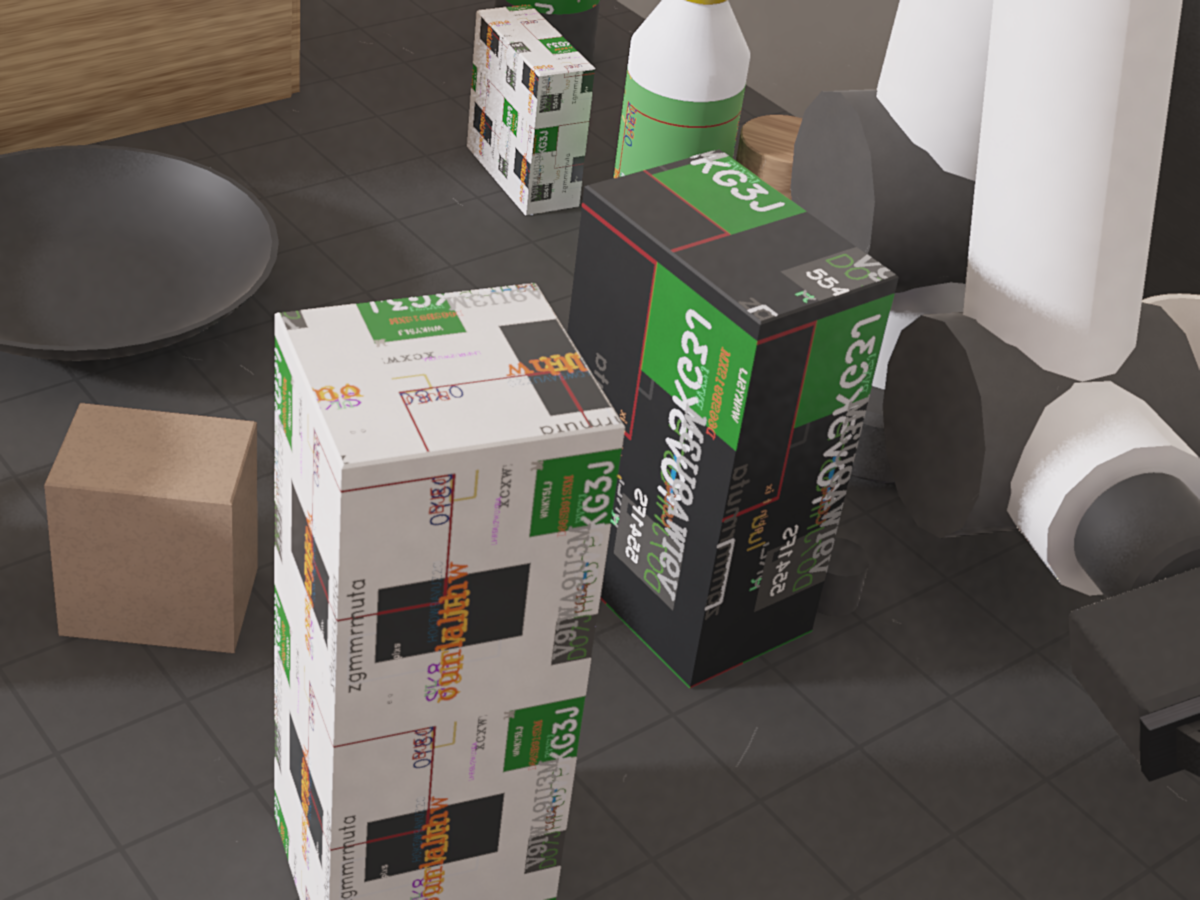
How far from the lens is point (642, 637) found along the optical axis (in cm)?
69.7

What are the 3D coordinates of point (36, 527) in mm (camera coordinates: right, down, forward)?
(-217, 30, 712)

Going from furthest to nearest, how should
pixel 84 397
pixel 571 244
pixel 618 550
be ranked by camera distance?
1. pixel 571 244
2. pixel 84 397
3. pixel 618 550

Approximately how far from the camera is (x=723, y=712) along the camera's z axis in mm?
674

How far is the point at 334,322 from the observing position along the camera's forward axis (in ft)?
1.604

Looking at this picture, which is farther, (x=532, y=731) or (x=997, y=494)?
(x=997, y=494)

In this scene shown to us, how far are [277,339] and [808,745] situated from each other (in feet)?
0.892

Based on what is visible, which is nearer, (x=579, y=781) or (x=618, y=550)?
(x=579, y=781)

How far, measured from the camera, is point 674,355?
0.625 metres

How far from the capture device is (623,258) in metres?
0.632

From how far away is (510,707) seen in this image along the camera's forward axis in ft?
1.698

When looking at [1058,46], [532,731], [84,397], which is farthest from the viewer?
[84,397]

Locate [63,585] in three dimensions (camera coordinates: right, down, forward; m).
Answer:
(-0.189, 0.048, 0.652)

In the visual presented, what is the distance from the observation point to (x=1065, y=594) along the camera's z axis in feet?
2.451

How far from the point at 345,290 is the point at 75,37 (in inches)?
7.59

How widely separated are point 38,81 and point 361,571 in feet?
1.756

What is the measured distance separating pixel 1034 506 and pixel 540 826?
0.700 ft

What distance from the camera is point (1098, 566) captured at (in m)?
0.625

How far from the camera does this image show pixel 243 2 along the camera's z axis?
95.5cm

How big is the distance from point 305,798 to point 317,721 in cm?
4.6

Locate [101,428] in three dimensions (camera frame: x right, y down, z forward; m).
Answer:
(-0.175, -0.008, 0.651)

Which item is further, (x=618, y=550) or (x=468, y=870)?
(x=618, y=550)

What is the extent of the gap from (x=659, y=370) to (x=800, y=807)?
0.159m
